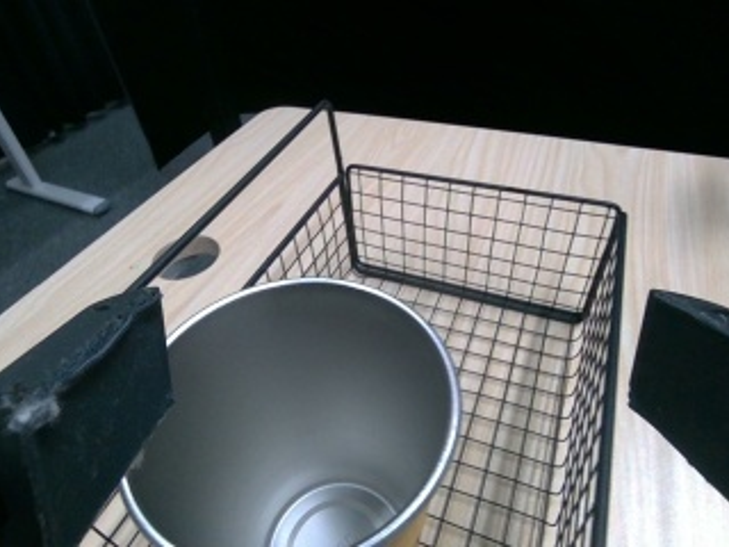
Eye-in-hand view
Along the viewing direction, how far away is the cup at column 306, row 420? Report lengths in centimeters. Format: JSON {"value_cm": 19.4}
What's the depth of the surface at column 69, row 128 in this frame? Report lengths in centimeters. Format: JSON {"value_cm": 216.1}
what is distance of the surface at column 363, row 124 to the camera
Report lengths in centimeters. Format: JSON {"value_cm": 49.9}
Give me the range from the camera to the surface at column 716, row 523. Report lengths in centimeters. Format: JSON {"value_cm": 20.1}
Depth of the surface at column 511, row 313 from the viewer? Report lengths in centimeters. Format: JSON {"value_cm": 29.5}
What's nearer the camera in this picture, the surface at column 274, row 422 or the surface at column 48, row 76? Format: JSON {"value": "surface at column 274, row 422"}
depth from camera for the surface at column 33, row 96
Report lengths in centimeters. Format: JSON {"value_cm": 197.5}
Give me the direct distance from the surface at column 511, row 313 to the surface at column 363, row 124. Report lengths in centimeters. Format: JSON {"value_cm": 28.3}
